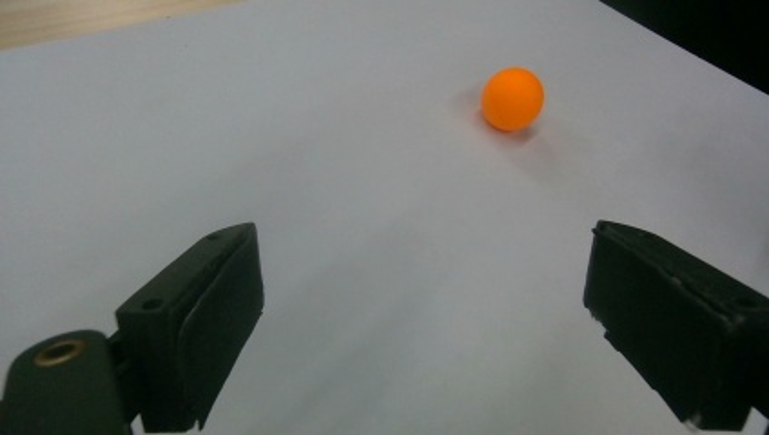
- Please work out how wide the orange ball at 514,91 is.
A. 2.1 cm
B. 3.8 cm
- B. 3.8 cm
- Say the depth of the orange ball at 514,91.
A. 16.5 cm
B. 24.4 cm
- B. 24.4 cm
